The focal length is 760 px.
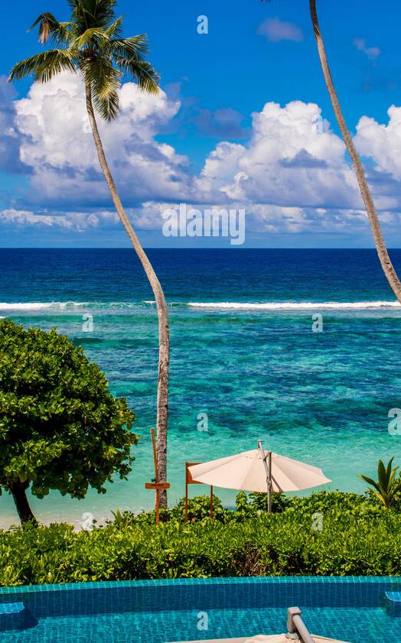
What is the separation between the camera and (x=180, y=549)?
39.8 ft

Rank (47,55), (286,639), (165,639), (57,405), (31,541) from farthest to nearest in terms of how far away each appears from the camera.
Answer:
(47,55) > (57,405) > (31,541) > (165,639) > (286,639)

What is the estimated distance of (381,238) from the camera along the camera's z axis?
18.7 meters

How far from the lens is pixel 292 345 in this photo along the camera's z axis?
50555mm

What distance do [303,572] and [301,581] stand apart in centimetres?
71

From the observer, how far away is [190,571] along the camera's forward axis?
39.5 ft

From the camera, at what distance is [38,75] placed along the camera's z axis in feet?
62.0

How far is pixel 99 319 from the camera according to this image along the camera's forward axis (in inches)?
2465

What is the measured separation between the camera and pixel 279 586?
11401 millimetres

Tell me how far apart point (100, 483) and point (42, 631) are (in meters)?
5.20

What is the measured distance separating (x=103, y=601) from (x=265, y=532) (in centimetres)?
287

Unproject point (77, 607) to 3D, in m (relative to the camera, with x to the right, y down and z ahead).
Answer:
(-1.76, 4.07, 11.21)

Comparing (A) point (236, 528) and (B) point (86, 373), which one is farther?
(B) point (86, 373)

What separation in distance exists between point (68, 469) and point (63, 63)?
33.2 ft

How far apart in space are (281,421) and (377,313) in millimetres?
37191

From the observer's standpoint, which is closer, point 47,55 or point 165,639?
point 165,639

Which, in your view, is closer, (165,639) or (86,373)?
(165,639)

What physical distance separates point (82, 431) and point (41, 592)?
4522mm

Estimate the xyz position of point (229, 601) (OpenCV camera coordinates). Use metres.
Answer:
(0.42, 4.04, 11.35)

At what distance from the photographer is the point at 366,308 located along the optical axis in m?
70.7

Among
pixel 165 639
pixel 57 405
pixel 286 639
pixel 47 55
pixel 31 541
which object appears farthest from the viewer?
pixel 47 55

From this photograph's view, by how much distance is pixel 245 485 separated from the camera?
1438 cm

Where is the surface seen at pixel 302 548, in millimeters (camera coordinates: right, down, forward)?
(1601, 3542, 12190)
